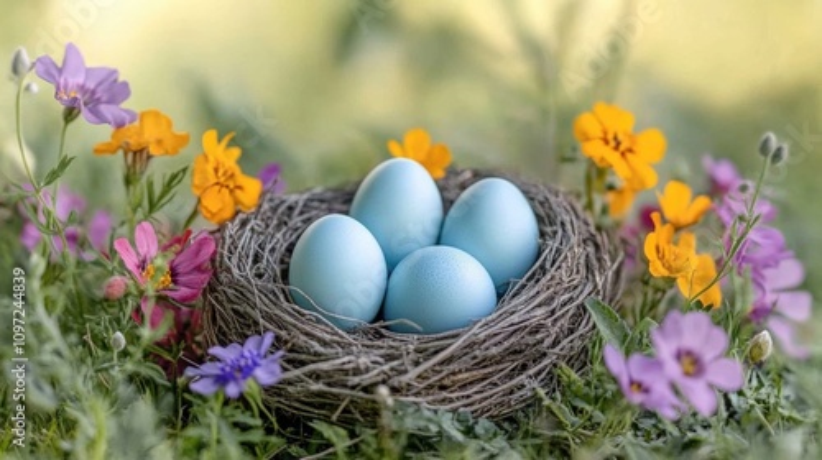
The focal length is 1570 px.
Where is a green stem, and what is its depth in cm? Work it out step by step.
Location: (740, 237)
Endpoints: (691, 304), (768, 160)
Apparent span = √((768 - 691)² + (304 - 160)²) = 163 px
Real span ≈ 4.9 cm
Distance = focal length × real span / apparent span = 1570 × 4.9 / 163 = 47.2 cm
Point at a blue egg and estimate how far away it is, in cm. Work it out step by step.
Location: (339, 271)
Endpoints: (321, 217), (355, 326)
Apparent span = √((355 - 321)² + (326 - 217)²) = 114 px
Real span ≈ 3.5 cm
Distance = focal length × real span / apparent span = 1570 × 3.5 / 114 = 48.2 cm
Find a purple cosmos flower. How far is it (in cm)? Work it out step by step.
Location: (696, 358)
Endpoints: (669, 312), (715, 409)
Apparent span = √((715 - 669)² + (409 - 312)²) = 107 px
Real span ≈ 2.9 cm
Distance = focal length × real span / apparent span = 1570 × 2.9 / 107 = 42.6 cm
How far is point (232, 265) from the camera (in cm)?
49.0
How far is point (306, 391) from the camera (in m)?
0.454
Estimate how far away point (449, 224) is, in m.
0.512
